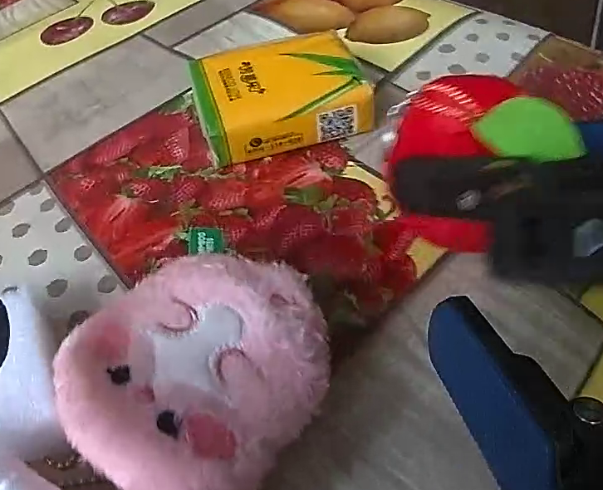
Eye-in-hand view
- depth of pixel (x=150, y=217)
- Estimated at 7.8 inches.
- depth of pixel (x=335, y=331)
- Estimated at 6.4 inches.
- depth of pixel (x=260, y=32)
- Estimated at 11.0 inches.
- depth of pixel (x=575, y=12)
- Estimated at 14.0 inches.
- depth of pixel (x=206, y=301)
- Estimated at 4.8 inches.
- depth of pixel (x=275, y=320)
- Estimated at 4.7 inches.
